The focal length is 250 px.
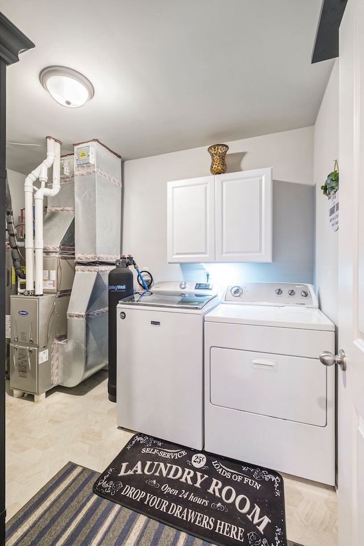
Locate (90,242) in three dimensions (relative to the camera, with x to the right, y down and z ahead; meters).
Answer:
(-0.96, -0.32, 2.58)

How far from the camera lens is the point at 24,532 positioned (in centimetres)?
118

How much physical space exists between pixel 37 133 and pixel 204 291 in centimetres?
221

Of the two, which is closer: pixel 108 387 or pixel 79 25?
pixel 79 25

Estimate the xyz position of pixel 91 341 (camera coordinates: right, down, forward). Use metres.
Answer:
(-0.95, 0.72, 2.58)

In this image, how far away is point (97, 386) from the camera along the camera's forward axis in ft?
8.82

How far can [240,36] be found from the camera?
1.37 metres

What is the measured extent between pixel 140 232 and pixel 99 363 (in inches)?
61.2

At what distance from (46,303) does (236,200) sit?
207 centimetres

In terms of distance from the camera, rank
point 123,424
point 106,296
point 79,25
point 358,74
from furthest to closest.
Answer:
1. point 106,296
2. point 123,424
3. point 79,25
4. point 358,74

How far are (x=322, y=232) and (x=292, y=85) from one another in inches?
41.9

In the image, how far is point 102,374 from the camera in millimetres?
2967

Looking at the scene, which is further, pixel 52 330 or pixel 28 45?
pixel 52 330

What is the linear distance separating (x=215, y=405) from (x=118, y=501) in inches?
29.3

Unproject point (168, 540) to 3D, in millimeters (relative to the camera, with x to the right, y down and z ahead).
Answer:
(-63, 1270, 1167)

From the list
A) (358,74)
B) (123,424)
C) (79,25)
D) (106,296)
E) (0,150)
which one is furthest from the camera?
(106,296)

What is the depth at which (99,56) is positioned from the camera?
1.49 m

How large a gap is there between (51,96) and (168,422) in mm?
2534

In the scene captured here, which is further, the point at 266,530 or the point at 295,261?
the point at 295,261

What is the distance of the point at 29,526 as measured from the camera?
3.98 feet

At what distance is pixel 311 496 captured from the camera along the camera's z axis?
54.4 inches

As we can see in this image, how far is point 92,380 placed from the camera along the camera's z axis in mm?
2795

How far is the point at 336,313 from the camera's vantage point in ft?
4.78
